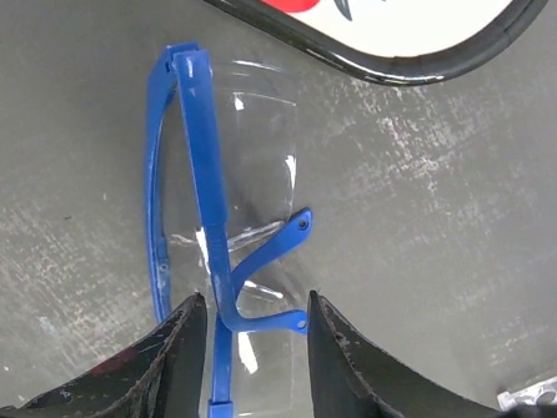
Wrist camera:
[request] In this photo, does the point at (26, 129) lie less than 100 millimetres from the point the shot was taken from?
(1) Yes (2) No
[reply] 2
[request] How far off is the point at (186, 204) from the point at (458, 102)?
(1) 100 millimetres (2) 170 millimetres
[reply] 1
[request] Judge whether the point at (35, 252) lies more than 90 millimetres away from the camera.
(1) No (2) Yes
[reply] 2
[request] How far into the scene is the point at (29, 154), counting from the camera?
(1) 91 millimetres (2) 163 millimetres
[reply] 2
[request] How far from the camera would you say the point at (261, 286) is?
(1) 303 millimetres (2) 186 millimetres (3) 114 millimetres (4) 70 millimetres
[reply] 2
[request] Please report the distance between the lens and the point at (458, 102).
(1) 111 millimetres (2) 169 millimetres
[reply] 2
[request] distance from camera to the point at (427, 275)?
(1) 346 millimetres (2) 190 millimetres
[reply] 2
